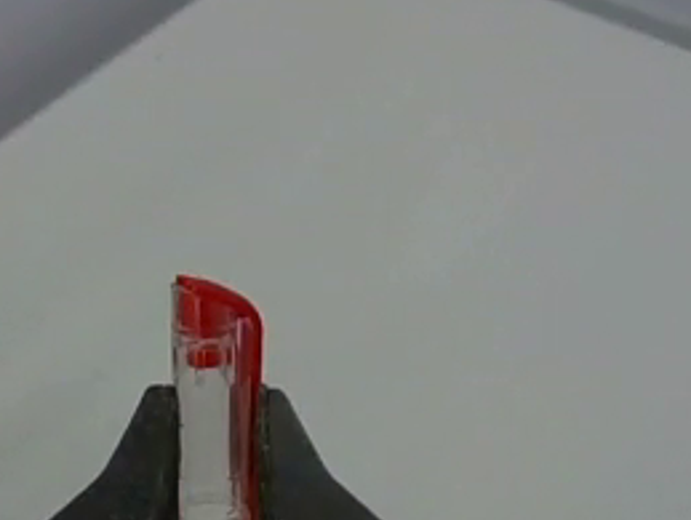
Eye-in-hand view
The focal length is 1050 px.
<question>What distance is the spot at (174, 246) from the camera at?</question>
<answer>24.8 inches</answer>
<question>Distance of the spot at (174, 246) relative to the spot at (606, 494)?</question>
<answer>11.4 inches</answer>
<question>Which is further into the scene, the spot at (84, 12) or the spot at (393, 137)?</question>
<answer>the spot at (84, 12)</answer>
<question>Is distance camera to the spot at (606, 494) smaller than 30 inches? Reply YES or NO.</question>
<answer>YES</answer>
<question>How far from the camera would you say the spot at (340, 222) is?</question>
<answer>24.5 inches</answer>
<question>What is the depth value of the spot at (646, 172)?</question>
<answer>24.1 inches</answer>
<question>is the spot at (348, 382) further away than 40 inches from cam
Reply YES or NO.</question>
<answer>NO</answer>
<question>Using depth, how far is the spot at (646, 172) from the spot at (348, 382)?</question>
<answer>8.4 inches</answer>
